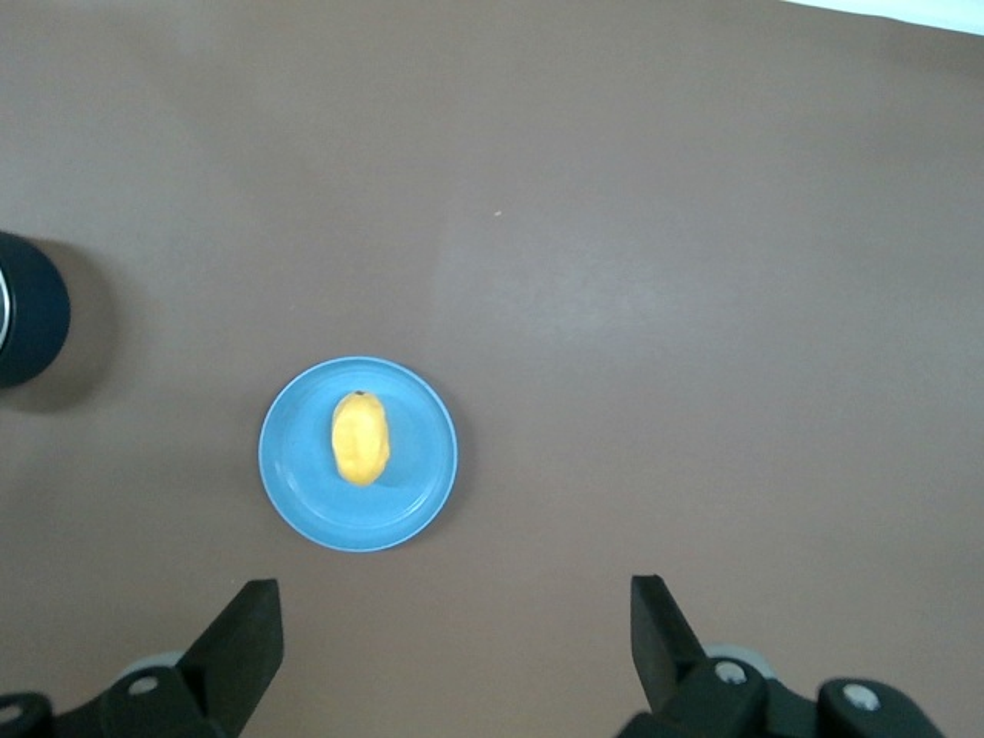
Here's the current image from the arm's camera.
Side of the potato near (x=359, y=440) with respect to the end effector: left or right? -> left
How far to go forward till I'm level with the potato near (x=359, y=440)? -> 38.9cm
